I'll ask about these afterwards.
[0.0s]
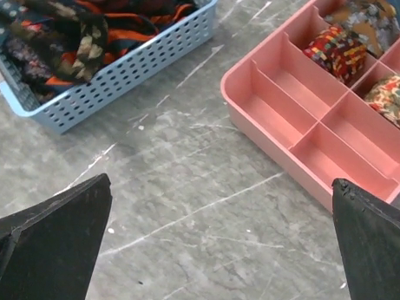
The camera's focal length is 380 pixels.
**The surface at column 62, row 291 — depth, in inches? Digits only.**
4.5

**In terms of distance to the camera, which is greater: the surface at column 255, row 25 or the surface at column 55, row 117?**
surface at column 255, row 25

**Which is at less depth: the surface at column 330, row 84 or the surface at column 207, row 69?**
surface at column 330, row 84

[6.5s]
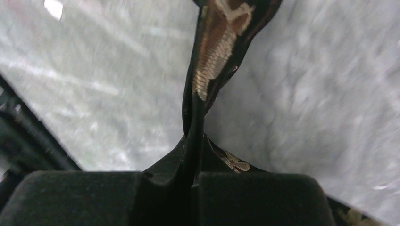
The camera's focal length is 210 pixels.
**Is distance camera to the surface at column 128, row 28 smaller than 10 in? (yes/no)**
Yes

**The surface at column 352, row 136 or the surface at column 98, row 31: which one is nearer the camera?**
surface at column 98, row 31

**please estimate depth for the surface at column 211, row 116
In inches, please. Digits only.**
5.7

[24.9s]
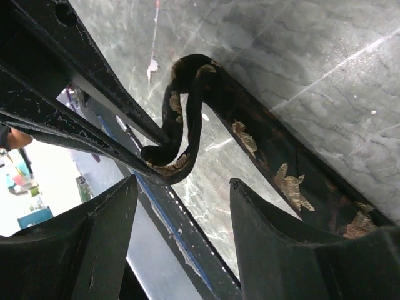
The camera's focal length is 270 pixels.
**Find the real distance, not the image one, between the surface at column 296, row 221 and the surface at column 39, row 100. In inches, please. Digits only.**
4.3

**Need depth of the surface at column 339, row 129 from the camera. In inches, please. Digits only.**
5.4

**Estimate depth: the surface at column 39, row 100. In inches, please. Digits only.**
4.4

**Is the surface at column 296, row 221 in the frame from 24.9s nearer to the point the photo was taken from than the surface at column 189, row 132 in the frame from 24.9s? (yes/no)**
Yes

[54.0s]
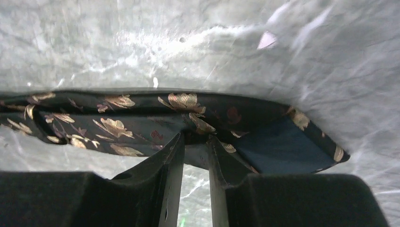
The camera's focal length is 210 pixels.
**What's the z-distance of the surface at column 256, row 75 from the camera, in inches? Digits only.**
4.5

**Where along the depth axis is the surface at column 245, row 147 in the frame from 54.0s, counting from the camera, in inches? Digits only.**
5.7

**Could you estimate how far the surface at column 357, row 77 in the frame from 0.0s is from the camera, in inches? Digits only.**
19.0

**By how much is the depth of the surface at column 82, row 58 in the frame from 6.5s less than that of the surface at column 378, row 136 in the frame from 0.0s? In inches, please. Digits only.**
13.1

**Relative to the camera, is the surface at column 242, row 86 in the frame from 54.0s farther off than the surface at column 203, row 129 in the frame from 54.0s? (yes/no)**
No

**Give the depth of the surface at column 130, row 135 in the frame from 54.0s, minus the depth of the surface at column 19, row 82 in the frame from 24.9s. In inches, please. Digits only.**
2.6

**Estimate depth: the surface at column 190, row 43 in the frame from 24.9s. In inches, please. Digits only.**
8.0

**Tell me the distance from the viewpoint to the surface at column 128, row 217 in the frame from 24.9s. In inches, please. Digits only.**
4.9

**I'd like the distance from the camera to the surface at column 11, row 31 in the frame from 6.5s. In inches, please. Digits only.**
5.0

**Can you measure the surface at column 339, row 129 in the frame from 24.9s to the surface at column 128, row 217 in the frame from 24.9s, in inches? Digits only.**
4.4

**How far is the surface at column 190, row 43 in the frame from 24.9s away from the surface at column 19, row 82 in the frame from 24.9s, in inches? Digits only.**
5.0

